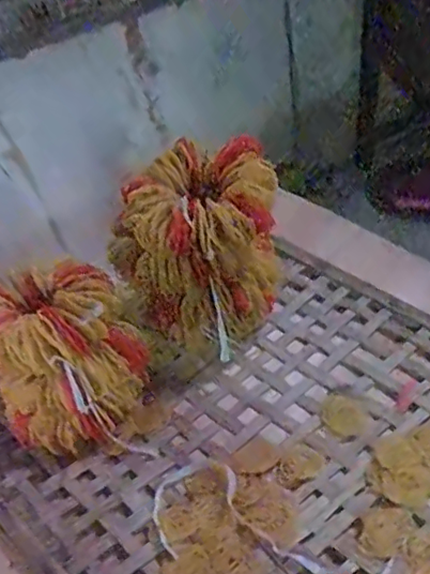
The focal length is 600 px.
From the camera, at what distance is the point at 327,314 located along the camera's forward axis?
870 mm

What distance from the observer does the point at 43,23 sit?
4.654 ft

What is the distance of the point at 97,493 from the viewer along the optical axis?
2.347ft

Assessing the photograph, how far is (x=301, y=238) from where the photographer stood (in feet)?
3.32

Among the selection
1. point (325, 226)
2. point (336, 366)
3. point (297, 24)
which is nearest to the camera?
point (336, 366)

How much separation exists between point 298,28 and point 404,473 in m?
1.53

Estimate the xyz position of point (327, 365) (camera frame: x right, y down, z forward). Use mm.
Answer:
(156, 109, 807)

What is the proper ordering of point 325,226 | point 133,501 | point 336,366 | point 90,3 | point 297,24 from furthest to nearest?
1. point 297,24
2. point 90,3
3. point 325,226
4. point 336,366
5. point 133,501

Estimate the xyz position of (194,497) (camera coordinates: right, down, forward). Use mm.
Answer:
(-25, 246, 676)

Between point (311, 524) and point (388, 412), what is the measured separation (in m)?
0.18

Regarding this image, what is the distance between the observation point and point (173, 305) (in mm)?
776

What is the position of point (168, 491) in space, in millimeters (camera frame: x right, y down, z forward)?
(-56, 243, 691)

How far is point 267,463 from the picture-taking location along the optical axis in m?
0.71

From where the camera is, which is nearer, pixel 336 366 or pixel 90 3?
pixel 336 366

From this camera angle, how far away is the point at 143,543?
0.66m

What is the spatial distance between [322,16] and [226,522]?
162.5 cm

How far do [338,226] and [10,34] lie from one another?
100.3 centimetres

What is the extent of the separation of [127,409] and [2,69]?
3.041ft

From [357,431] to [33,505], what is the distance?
0.41 metres

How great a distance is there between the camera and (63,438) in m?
0.74

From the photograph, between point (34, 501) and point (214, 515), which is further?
point (34, 501)

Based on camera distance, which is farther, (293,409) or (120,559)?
(293,409)

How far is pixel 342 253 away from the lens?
3.363 feet
